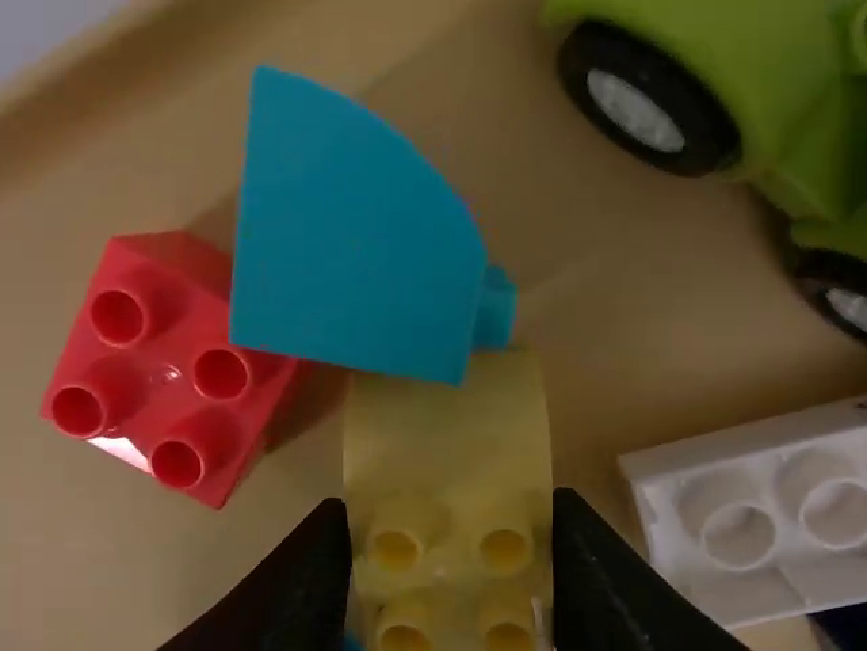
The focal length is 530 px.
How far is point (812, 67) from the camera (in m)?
0.061
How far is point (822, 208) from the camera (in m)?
0.070
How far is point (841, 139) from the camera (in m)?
0.066
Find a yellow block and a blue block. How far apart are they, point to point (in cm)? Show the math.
Yellow block: at (447, 464), depth ≈ 7.6 cm
Blue block: at (362, 271), depth ≈ 6.4 cm
Gap in the image plane ≈ 2.8 cm
Depth gap = 7.6 - 6.4 = 1.2 cm
Distance = sqrt(gap in the image plane^2 + depth gap^2) = sqrt(2.8^2 + 1.2^2) = 3.0 cm
